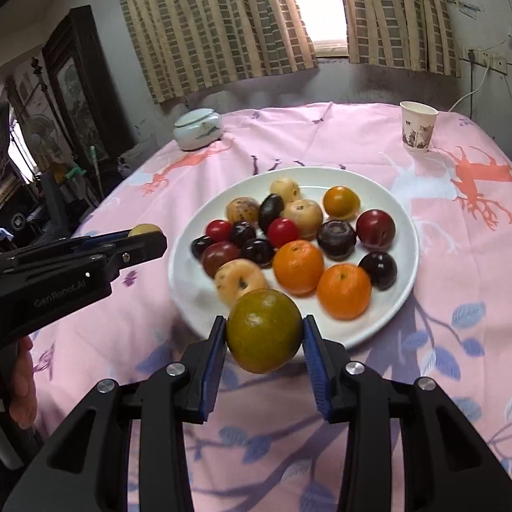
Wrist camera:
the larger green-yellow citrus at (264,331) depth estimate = 105 millimeters
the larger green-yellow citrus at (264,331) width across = 37 millimeters
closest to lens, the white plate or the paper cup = the white plate
